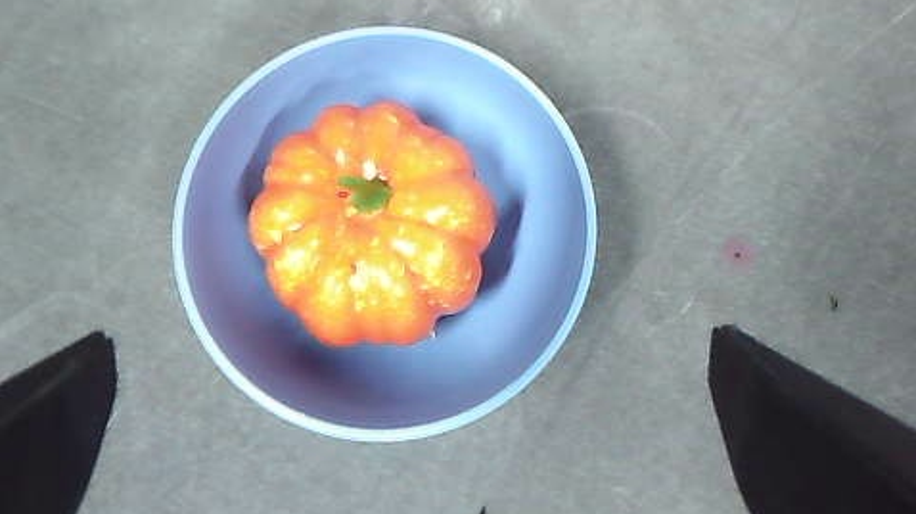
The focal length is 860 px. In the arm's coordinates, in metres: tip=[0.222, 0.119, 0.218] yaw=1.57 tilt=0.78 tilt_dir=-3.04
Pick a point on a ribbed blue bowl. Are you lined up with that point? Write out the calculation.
Ribbed blue bowl: pixel (545, 271)
Going straight down, the gripper lands at: (465, 453)
Error right in the image ≈ 0.030 m
Error up in the image ≈ 0.057 m
Image right, in the arm's axes = (cos(yaw), sin(yaw)) = (cos(1.57), sin(1.57)) = (0.001, 1.000)
Image up, in the arm's axes = (-sin(yaw), cos(yaw)) = (-1.000, 0.001)
Move = error right × image right + error up × image up = 0.030 × (0.001, 1.000) + 0.057 × (-1.000, 0.001) = (-0.057, 0.030) m
Goal = tip + move = (0.222, 0.119) + (-0.057, 0.030) = (0.165, 0.149) m
Distance to move = √((-0.057)² + 0.030²) = 0.064 m
Lined up (within 0.02 m)? 0.064 ≥ 0.02, so no
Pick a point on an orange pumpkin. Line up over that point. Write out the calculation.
Orange pumpkin: pixel (368, 219)
Going straight down, the gripper lands at: (465, 453)
Error right in the image ≈ -0.027 m
Error up in the image ≈ 0.065 m
Image right, in the arm's axes = (cos(yaw), sin(yaw)) = (cos(1.57), sin(1.57)) = (0.001, 1.000)
Image up, in the arm's axes = (-sin(yaw), cos(yaw)) = (-1.000, 0.001)
Move = error right × image right + error up × image up = -0.027 × (0.001, 1.000) + 0.065 × (-1.000, 0.001) = (-0.065, -0.027) m
Goal = tip + move = (0.222, 0.119) + (-0.065, -0.027) = (0.157, 0.092) m
Distance to move = √((-0.065)² + (-0.027)²) = 0.070 m
Already lined up (within 0.02 m)? 0.070 ≥ 0.02, so no
